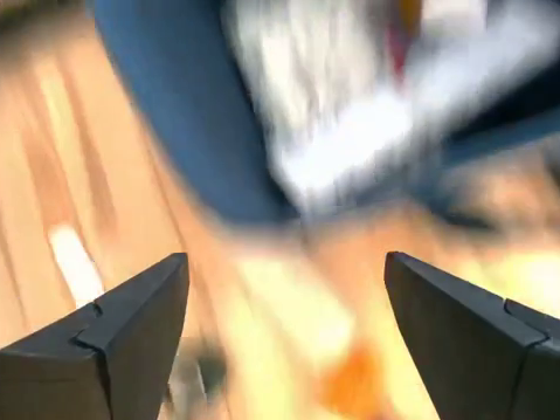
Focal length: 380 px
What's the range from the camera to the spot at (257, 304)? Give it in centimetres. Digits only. 37.0
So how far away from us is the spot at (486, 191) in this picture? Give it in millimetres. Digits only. 368
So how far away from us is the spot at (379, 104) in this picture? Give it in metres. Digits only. 0.271
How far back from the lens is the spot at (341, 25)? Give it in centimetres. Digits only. 30.5
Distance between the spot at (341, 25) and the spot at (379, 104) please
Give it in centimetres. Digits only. 8.3
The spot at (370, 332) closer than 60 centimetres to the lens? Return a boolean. true
